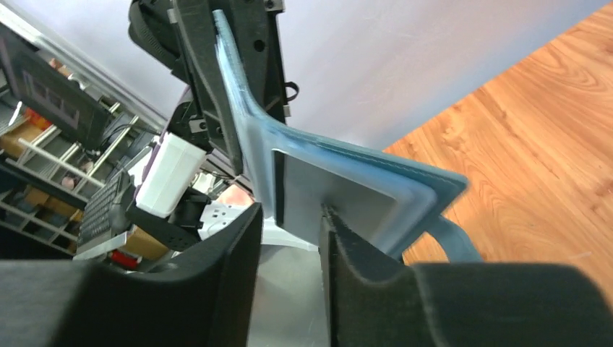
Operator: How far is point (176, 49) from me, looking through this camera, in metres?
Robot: 0.282 m
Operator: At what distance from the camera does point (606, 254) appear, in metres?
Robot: 0.342 m
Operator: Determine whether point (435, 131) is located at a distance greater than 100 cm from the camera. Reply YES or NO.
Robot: NO
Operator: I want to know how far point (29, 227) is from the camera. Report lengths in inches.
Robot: 151.9 in
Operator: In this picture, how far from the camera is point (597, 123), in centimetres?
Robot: 43.0 cm
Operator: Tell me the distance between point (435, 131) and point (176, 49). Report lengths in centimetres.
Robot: 53.7 cm
